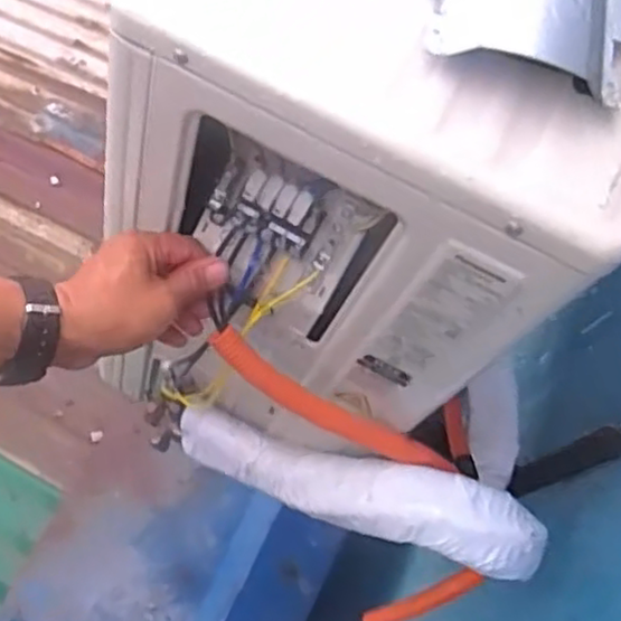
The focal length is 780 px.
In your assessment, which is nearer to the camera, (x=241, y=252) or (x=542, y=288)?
(x=542, y=288)

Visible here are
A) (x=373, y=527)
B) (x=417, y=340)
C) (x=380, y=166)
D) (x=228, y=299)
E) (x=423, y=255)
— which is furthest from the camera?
(x=373, y=527)

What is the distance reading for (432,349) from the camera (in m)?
0.53

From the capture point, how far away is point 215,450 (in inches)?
29.51

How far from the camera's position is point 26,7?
6.373 feet

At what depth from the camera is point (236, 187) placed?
523mm

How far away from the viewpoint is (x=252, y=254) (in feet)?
1.80

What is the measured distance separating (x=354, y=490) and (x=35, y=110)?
1.45 meters

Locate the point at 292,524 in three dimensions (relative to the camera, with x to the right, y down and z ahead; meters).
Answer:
(-0.033, 0.342, 1.296)

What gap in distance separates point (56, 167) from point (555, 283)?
1512mm

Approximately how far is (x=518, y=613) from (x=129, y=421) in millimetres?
792

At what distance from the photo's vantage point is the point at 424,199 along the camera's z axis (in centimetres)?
41.2

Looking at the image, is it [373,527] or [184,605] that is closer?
[373,527]

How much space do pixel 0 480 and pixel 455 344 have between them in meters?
1.12

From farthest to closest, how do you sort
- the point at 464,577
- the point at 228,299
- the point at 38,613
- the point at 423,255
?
the point at 38,613
the point at 464,577
the point at 228,299
the point at 423,255

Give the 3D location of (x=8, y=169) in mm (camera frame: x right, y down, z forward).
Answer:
(-690, -322, 1690)

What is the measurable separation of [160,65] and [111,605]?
1121mm

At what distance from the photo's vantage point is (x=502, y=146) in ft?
1.32

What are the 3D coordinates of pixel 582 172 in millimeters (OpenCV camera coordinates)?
(133, -69, 404)

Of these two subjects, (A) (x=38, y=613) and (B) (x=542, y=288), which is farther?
(A) (x=38, y=613)

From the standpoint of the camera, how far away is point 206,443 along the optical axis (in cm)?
75.3

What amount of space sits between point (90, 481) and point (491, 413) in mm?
751

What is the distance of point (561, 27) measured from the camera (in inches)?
16.13
